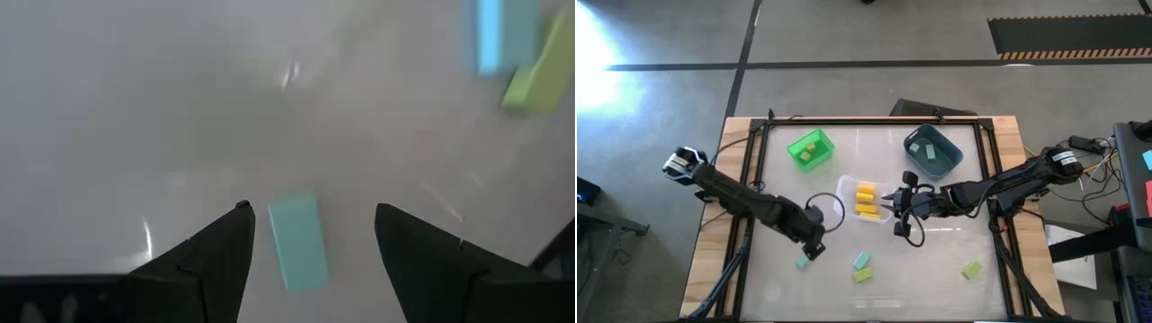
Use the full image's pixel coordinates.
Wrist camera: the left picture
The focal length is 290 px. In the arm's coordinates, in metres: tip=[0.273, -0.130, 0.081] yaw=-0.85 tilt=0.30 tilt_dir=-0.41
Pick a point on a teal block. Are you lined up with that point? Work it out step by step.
Teal block: at (296, 241)
Where the gripper would land: (272, 167)
Offset right in the image ≈ 0.014 m
Offset up in the image ≈ -0.049 m
Image right, in the arm's axes = (cos(yaw), sin(yaw)) = (cos(-0.85), sin(-0.85)) = (0.660, -0.751)
Image up, in the arm's axes = (-sin(yaw), cos(yaw)) = (0.751, 0.660)
Move = offset right · image right + offset up · image up = 0.014 · (0.660, -0.751) + (-0.049) · (0.751, 0.660) = (-0.028, -0.043) m
New position = tip + move = (0.273, -0.130) + (-0.028, -0.043) = (0.245, -0.173) m
Length of the move = √((-0.028)² + (-0.043)²) = 0.051 m
Lined up (within 0.02 m)? 0.051 ≥ 0.02, so no
